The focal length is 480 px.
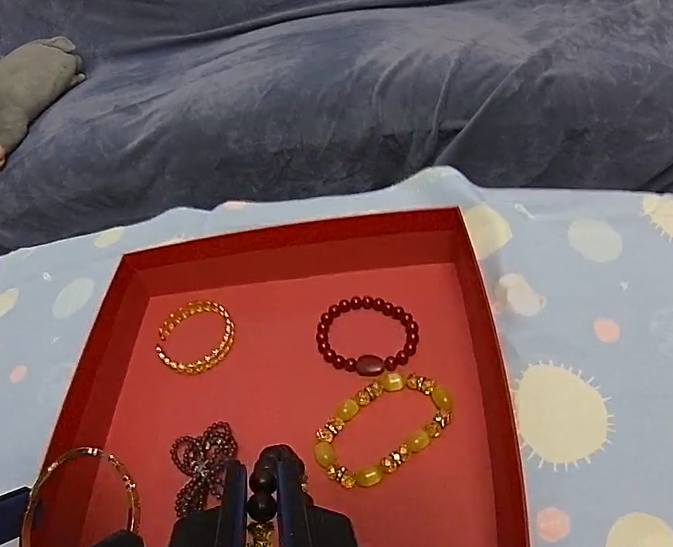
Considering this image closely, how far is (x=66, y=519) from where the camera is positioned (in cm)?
21.4

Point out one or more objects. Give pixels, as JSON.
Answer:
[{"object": "dark bead bracelet", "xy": [261, 505]}]

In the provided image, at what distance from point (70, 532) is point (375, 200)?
336 mm

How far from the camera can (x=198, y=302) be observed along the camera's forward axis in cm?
33.8

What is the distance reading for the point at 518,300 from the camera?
29.5 centimetres

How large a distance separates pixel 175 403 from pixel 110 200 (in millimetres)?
701

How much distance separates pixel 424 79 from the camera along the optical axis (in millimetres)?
738

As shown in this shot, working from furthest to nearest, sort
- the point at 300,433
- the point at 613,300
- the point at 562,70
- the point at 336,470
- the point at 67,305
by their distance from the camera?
1. the point at 562,70
2. the point at 67,305
3. the point at 613,300
4. the point at 300,433
5. the point at 336,470

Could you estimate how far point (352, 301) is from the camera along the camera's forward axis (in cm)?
31.7

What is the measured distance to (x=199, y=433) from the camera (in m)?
0.268

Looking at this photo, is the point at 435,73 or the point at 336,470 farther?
the point at 435,73

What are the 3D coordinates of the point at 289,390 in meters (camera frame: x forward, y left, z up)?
(0.282, 0.028, -0.070)

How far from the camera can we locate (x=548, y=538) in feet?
0.639

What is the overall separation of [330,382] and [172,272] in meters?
0.149

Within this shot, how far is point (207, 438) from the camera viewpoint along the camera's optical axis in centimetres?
25.9

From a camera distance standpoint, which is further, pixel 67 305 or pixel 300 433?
pixel 67 305

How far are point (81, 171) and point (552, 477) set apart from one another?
918 millimetres

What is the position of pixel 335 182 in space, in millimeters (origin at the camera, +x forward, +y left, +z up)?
(839, -1, 161)
